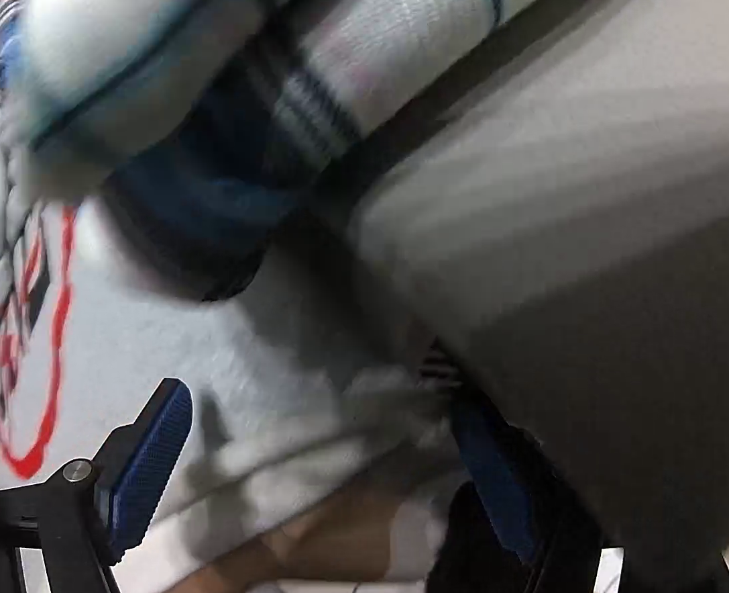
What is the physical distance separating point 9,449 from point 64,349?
144 mm

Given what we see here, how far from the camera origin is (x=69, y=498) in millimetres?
60

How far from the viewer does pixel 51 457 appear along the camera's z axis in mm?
183

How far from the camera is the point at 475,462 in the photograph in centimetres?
9.0

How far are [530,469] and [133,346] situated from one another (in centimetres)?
15.8

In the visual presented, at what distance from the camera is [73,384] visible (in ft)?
0.587

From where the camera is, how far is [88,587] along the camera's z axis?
43mm

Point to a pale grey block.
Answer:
[610,279]

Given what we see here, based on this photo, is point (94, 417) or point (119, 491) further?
point (94, 417)

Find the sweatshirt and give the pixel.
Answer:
(241, 346)

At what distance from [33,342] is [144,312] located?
142mm

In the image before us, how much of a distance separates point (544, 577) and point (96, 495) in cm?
8.7

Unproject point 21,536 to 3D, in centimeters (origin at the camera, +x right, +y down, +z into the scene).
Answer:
(-7.0, 5.3, 5.3)

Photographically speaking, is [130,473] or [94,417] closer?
[130,473]

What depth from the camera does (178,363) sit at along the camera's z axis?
14.5 cm

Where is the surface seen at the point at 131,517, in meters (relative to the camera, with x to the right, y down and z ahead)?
(-0.048, 0.048, 0.068)

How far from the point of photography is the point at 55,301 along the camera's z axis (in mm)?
202

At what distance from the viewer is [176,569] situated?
115 mm
